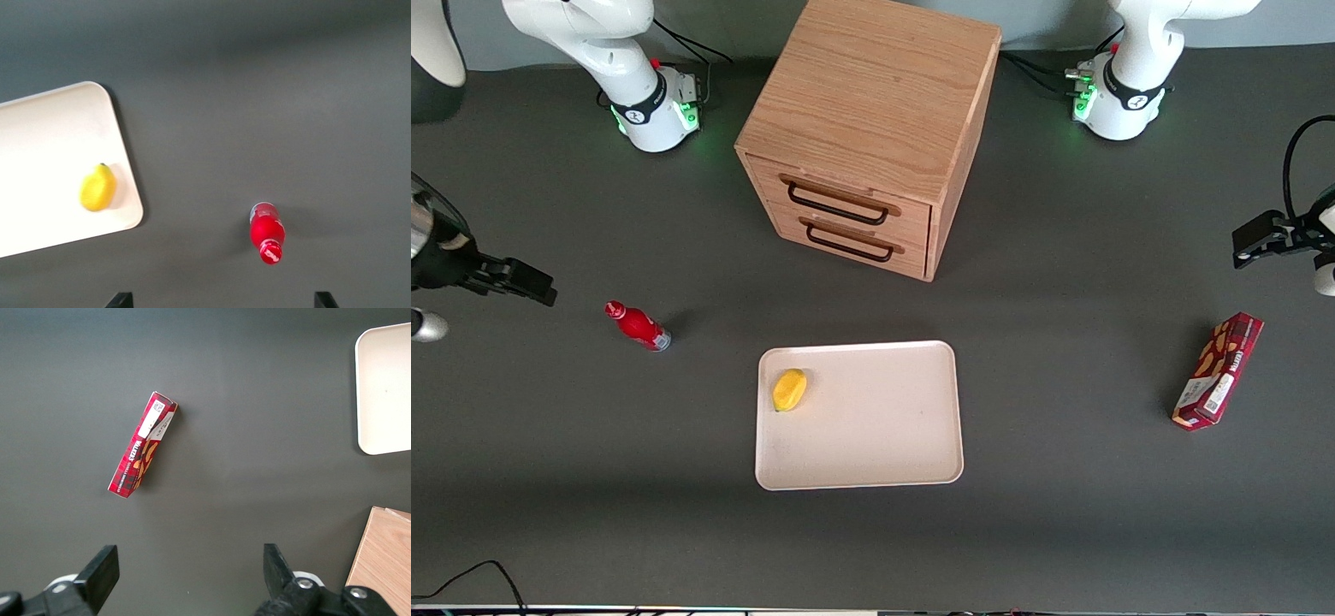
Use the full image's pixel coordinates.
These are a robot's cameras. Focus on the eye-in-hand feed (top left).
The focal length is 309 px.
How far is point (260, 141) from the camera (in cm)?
53.1
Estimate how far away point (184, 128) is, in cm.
52.9
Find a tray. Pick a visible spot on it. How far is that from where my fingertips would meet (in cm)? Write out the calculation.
Where the fingertips would meet: at (220, 297), depth ≈ 15.5 cm
Tray: at (29, 152), depth ≈ 53.9 cm
Forward = object depth - fingertip depth = 53.9 - 15.5 = 38.4 cm
Right of the fingertips ≈ -36.3 cm
Down from the fingertips ≈ -12.3 cm
Straight-line distance = √(forward² + right² + down²) = √(38.4² + (-36.3)² + (-12.3)²) = 54.3 cm
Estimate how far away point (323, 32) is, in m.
0.498
